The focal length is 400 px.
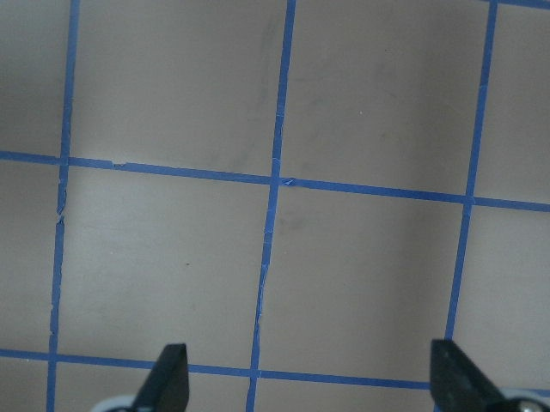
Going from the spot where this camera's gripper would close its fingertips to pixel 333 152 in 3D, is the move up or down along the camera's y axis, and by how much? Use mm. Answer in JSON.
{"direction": "up", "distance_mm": 123}

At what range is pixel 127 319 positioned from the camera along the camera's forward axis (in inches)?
18.63

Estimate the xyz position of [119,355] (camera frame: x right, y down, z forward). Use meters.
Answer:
(-0.187, 0.178, 0.476)

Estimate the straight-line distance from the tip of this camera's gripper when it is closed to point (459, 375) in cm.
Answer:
5.9

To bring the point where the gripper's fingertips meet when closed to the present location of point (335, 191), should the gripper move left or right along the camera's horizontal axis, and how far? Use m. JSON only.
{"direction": "right", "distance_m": 0.058}

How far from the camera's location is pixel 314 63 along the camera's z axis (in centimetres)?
46.1

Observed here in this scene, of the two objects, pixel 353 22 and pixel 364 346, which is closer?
pixel 353 22

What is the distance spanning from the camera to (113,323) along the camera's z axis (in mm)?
473

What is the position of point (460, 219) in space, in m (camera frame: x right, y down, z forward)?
(0.222, 0.014, 0.482)

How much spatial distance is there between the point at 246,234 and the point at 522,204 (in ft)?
1.108

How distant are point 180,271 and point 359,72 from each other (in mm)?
314

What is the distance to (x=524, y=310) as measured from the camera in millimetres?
494

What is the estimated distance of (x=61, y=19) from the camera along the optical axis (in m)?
0.445

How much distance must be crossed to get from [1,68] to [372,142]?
432mm

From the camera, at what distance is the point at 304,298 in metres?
0.481

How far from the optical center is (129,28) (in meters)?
0.449

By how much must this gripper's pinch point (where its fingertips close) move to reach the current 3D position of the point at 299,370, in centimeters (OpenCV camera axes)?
(1.6, 14.2, 32.7)

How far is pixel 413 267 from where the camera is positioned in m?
0.484

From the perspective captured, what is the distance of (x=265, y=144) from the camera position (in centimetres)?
46.6

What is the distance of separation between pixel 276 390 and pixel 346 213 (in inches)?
9.22

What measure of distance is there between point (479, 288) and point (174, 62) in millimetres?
453

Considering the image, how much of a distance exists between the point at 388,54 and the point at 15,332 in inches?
21.47

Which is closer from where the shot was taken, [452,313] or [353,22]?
[353,22]

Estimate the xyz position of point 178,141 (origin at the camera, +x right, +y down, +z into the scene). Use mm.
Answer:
(-113, -77, 461)
